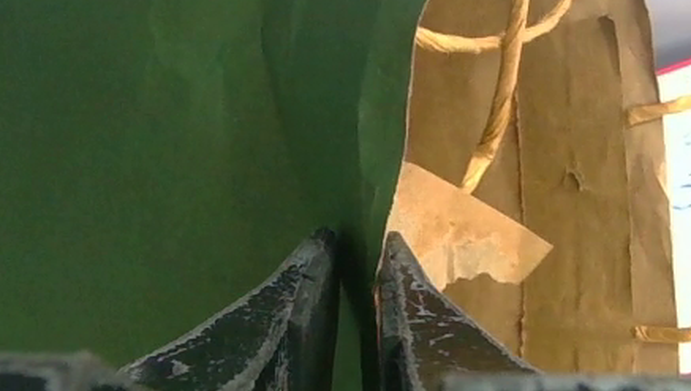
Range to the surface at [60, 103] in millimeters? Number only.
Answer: 244
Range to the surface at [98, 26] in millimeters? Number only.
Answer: 234
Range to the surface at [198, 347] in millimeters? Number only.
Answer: 86
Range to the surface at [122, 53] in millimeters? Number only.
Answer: 224
